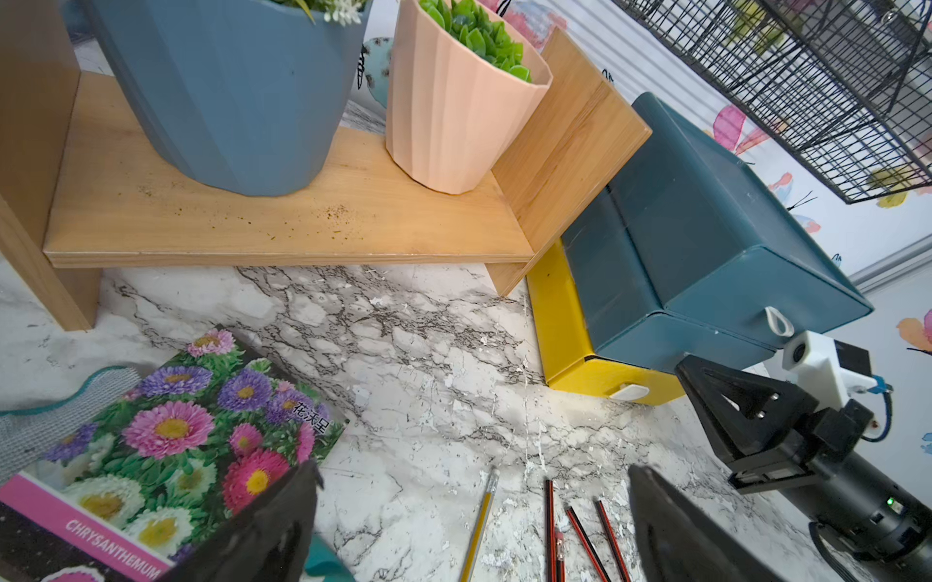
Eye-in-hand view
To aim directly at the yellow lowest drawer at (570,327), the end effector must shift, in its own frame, down.
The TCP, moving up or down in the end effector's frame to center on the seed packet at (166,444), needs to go 64 millimeters down.
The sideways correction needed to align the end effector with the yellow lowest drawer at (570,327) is 101 millimeters to the right.
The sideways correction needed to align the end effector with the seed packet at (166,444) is 171 millimeters to the left.
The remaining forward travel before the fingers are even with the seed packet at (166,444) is 67 millimeters.
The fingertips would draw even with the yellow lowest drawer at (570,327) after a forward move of 221 millimeters.
